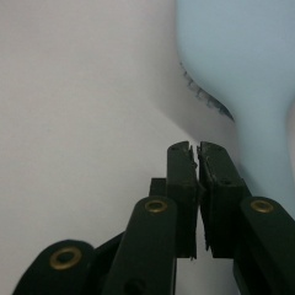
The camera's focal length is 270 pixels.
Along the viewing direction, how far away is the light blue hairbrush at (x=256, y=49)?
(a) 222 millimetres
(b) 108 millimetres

(b)

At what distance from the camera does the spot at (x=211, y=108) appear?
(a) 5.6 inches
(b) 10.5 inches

(a)

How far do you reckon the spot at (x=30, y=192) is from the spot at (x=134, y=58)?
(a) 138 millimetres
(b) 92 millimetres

(b)

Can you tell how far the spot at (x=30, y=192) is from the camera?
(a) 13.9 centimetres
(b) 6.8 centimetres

(a)

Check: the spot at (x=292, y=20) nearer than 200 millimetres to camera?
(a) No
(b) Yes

(b)

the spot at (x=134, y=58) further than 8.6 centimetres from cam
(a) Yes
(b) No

(a)

